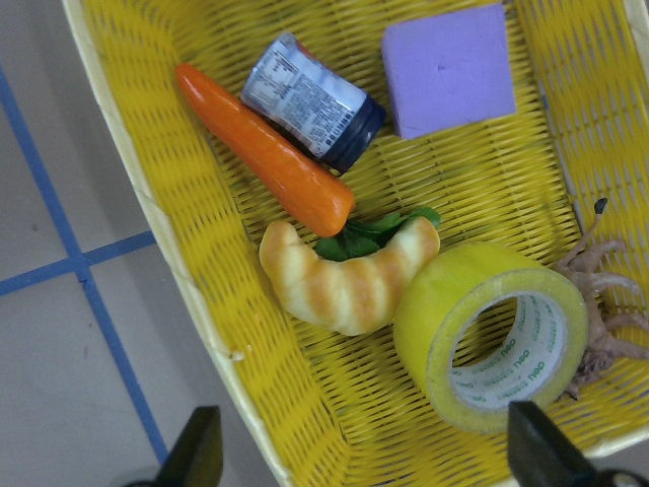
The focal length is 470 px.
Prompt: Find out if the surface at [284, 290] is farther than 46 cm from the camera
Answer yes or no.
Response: No

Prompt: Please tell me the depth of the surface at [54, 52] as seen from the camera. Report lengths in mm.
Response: 302

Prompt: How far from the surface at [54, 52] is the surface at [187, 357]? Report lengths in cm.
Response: 22.4

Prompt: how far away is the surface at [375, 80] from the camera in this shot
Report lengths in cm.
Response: 30.6

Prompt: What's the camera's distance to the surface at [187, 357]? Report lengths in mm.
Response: 342

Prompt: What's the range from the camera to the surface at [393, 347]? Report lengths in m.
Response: 0.340

